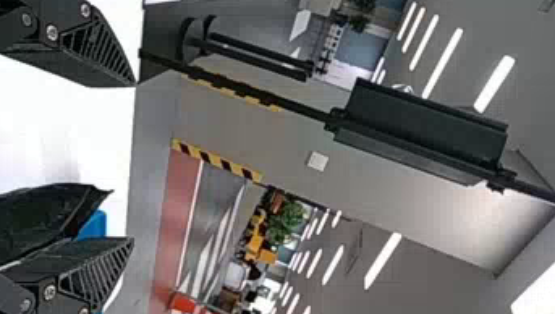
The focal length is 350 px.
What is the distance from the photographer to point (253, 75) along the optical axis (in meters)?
2.699

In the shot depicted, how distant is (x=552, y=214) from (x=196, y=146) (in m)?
2.479

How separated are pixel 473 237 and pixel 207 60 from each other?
2333 mm

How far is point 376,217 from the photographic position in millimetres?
2641

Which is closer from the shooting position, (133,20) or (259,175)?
(133,20)

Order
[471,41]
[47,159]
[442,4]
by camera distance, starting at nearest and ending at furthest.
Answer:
[47,159], [471,41], [442,4]

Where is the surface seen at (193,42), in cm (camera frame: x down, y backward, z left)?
(-80.1, -243.0, 59.4)

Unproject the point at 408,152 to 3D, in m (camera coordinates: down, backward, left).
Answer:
(-0.018, -1.684, -0.609)

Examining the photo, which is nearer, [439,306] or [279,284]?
[439,306]

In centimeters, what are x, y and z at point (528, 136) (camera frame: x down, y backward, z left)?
(-16.2, -296.5, -202.2)

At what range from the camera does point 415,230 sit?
8.577 ft

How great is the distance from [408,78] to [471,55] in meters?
2.957

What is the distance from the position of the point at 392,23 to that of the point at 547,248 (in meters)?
11.415

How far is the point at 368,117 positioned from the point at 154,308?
3755mm

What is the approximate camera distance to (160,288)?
13.561 ft

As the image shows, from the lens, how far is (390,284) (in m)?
4.538

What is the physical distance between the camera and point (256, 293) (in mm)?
10159

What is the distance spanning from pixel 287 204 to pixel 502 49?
7.155 metres

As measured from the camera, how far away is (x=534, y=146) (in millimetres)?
2837

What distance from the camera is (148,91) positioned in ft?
7.020

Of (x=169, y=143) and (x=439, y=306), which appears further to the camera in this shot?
(x=439, y=306)

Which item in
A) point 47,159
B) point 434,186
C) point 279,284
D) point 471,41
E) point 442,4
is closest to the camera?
point 47,159

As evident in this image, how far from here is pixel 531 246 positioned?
7.951ft
